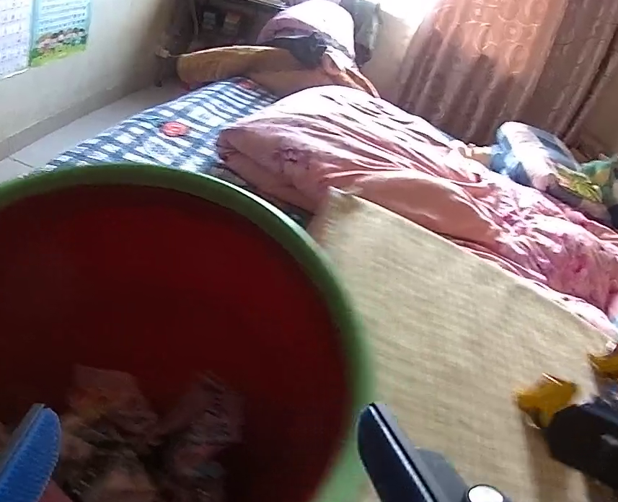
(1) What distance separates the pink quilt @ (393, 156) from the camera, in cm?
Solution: ~111.3 cm
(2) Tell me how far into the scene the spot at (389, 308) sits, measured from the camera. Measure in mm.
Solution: ~323 mm
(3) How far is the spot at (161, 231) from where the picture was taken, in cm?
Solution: ~26.4 cm
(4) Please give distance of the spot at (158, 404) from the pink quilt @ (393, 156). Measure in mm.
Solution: ~939 mm
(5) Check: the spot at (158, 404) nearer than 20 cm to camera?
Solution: no
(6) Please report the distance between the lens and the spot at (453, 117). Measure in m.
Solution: ~2.689 m
